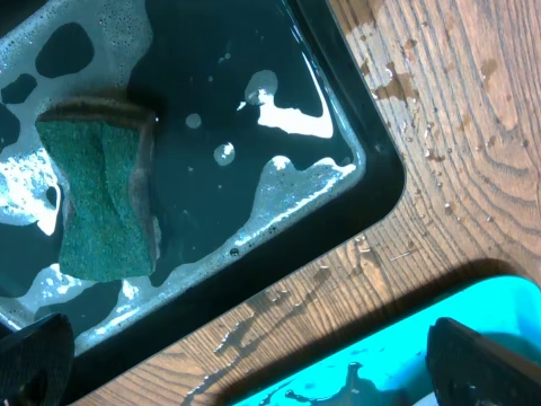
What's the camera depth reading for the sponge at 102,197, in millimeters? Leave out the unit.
180
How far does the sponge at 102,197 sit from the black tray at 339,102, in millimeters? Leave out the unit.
137
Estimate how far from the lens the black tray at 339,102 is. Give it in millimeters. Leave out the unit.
206
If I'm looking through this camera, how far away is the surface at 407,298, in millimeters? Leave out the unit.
293
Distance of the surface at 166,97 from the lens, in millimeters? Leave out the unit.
192
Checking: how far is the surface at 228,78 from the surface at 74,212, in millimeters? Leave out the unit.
106
